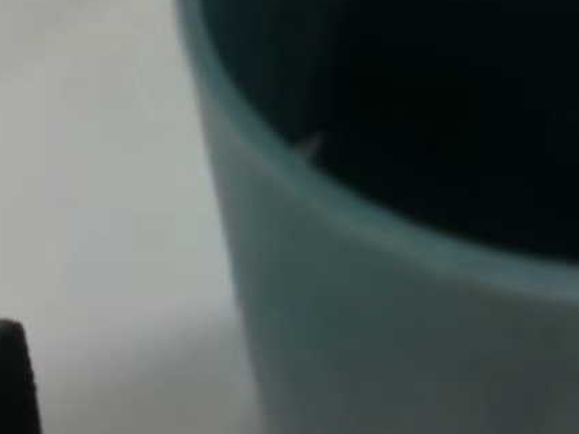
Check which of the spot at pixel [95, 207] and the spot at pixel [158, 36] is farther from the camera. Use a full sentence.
Measured from the camera, the farther of the spot at pixel [95, 207] and the spot at pixel [158, 36] is the spot at pixel [158, 36].
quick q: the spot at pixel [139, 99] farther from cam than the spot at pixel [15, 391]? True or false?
true
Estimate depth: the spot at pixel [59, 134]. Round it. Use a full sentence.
Along the camera's viewing axis, the spot at pixel [59, 134] is 8 inches out.
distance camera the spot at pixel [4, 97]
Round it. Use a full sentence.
The scene depth at the spot at pixel [4, 97] is 9 inches.
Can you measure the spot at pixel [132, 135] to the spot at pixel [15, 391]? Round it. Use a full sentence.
The distance from the spot at pixel [132, 135] to the spot at pixel [15, 391] is 4 inches.
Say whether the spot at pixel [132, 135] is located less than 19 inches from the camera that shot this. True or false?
true
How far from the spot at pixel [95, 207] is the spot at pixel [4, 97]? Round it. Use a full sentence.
The distance from the spot at pixel [4, 97] to the spot at pixel [95, 207] is 2 inches.
